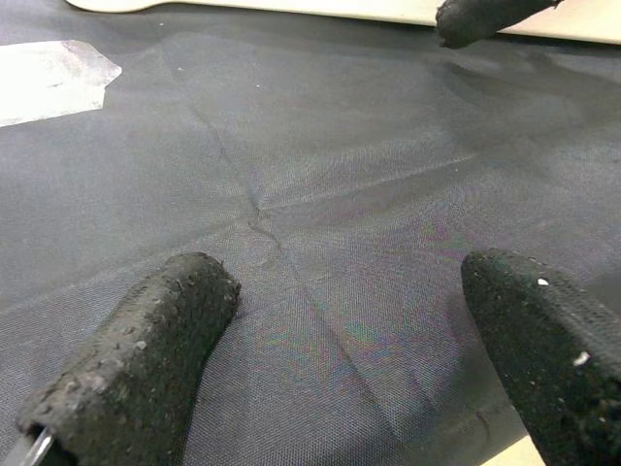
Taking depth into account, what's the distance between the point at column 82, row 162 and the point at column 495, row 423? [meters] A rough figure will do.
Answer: Approximately 0.16m
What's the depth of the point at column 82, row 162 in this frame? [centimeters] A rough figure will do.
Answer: Approximately 14cm
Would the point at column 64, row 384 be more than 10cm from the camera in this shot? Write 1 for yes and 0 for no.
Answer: 0
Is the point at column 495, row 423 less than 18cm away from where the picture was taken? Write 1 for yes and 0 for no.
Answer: 1
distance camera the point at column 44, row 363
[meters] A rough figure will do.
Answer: Approximately 0.09m
